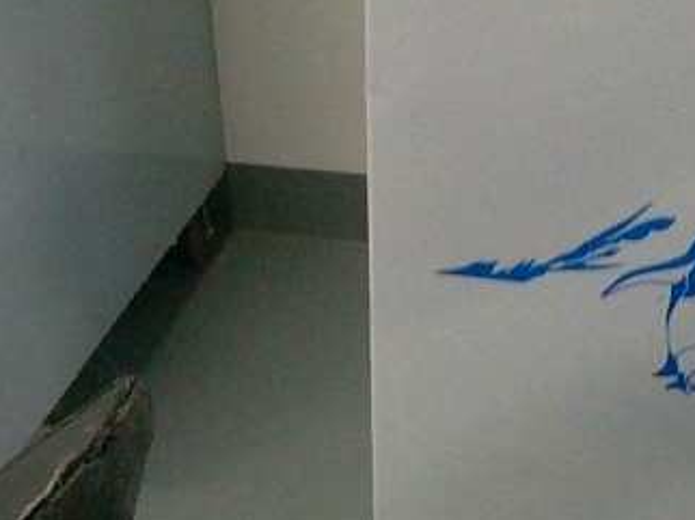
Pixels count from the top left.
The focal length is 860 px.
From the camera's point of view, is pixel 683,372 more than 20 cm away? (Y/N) Y
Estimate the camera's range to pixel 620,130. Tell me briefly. Maybe 36.5 cm.
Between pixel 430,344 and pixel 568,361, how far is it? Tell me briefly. 7.3 cm
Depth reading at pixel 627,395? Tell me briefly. Close to 44.1 cm.
